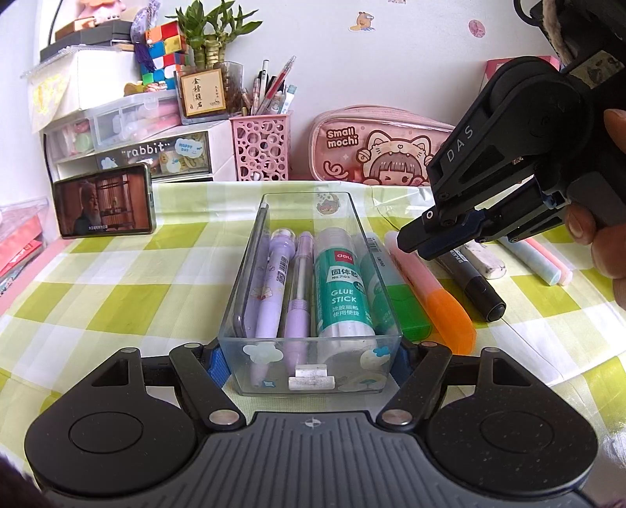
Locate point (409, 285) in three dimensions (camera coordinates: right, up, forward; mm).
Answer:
(62, -14, 181)

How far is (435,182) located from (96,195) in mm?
326

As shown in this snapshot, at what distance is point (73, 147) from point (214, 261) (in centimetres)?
23.1

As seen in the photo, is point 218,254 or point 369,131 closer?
point 218,254

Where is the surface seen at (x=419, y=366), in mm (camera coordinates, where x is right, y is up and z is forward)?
(32, -31, 80)

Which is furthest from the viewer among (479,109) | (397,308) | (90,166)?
(90,166)

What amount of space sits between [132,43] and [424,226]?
0.408 m

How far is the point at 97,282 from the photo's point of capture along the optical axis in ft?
0.661

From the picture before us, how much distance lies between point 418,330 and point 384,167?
244mm

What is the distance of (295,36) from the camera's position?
0.314 meters

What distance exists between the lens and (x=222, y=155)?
30.4 centimetres

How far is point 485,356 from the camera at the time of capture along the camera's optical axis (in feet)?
0.260

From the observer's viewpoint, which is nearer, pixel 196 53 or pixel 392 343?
pixel 392 343

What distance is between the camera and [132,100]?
0.213 metres

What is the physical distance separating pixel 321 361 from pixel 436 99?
0.423 metres

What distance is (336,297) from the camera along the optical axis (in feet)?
0.480

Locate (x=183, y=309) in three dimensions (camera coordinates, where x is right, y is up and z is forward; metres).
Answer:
(-0.086, -0.030, 0.180)

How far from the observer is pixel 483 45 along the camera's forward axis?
0.989 ft

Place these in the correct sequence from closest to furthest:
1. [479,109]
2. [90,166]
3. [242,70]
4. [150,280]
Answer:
[479,109]
[150,280]
[90,166]
[242,70]

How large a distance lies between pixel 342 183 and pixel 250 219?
0.103 meters

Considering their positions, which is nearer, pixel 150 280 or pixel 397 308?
pixel 397 308

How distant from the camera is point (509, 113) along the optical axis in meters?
0.076

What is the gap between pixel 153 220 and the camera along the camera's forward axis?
0.885ft
